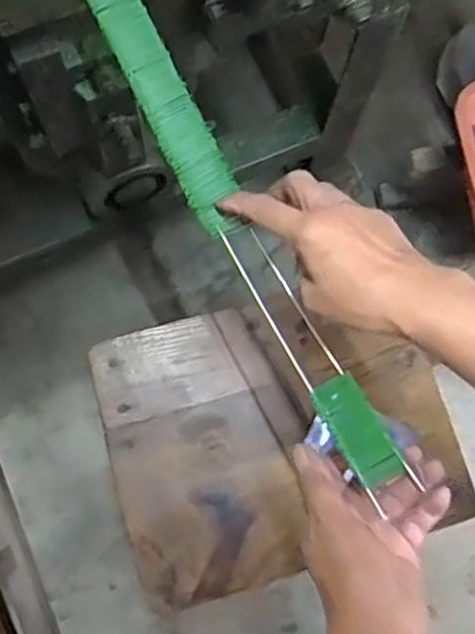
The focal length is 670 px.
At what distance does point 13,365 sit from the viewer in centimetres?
106.1

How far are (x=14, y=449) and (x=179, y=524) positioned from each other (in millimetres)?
539

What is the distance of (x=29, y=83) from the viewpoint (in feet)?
2.027

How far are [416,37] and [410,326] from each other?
1.217m

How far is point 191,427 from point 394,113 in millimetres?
840

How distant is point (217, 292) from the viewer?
1.157 meters

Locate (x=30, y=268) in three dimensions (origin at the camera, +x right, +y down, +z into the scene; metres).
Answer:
(-0.321, -0.076, 1.029)

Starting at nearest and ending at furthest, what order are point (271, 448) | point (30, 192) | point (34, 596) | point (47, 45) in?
point (47, 45)
point (271, 448)
point (34, 596)
point (30, 192)

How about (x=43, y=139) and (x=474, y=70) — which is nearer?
(x=43, y=139)

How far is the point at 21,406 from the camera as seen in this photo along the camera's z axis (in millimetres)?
1068

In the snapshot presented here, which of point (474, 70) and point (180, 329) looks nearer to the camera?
point (180, 329)

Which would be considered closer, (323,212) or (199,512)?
(323,212)

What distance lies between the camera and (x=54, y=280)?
1.049 metres

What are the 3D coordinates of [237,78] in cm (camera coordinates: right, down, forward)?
(0.1, -47.8, 131.8)

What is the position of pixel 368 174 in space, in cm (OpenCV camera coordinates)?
(23.3, -25.2, 118.4)

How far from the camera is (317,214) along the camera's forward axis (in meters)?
0.401

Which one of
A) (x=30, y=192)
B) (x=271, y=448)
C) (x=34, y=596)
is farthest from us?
(x=30, y=192)

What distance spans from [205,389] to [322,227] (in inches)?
11.61

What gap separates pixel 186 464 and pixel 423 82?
942mm

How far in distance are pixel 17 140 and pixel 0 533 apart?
23.69 inches

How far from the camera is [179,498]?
2.036ft

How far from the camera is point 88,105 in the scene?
64.6cm

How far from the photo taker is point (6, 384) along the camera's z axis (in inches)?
41.90
